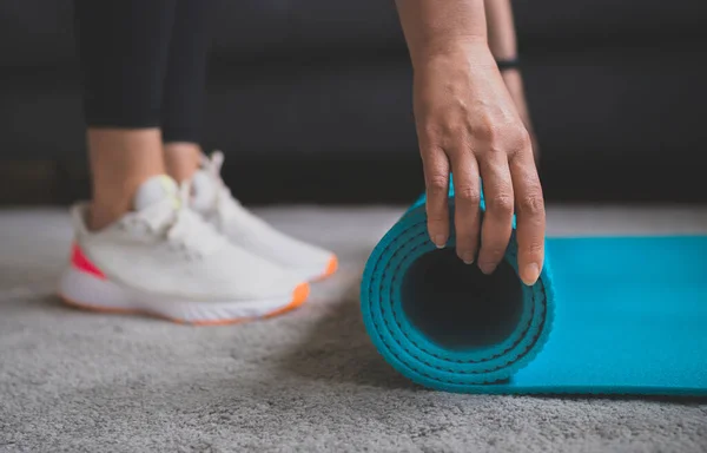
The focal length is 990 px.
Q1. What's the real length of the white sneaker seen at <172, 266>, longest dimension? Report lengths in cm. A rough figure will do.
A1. I make the white sneaker seen at <172, 266> about 25 cm.

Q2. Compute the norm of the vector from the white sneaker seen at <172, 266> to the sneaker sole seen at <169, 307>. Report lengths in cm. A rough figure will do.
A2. It's about 4 cm.

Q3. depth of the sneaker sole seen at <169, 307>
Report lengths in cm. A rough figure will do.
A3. About 102 cm from the camera.

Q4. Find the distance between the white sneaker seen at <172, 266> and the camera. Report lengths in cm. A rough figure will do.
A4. 103 cm from the camera.

